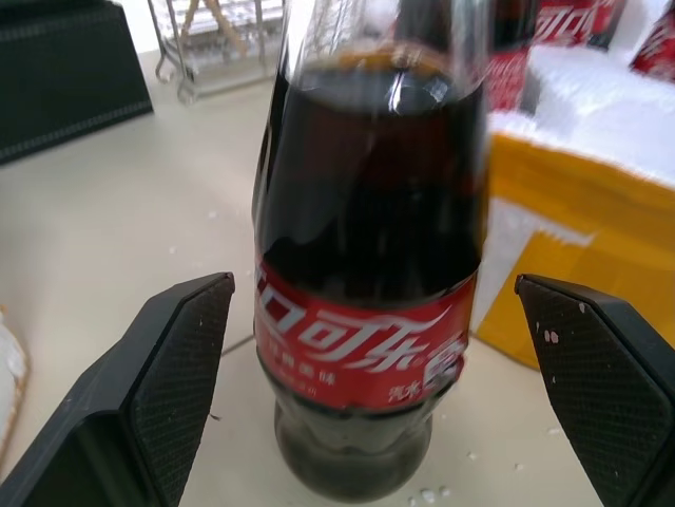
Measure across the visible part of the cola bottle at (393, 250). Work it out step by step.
Real span ≈ 5.0 cm
Edges: (256, 249), (481, 251)
Span in the image = √((481 − 256)² + (251 − 249)²) = 225 px
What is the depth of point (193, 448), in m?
0.076
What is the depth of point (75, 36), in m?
0.299
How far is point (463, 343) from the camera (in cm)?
10.9
